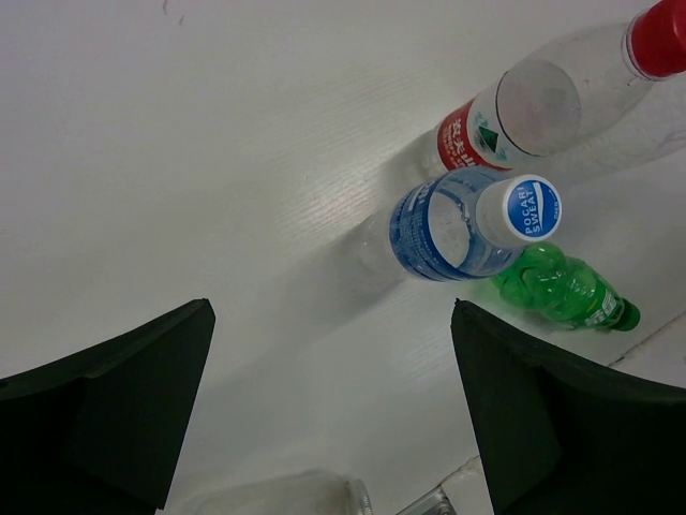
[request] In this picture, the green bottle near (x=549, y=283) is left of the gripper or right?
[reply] right
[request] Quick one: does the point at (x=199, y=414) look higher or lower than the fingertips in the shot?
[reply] Lower
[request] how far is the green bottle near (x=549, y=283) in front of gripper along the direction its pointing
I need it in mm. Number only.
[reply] 121
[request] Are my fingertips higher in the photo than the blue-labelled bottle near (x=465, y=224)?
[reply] No
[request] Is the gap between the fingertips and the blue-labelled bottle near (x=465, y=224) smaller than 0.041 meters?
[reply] No
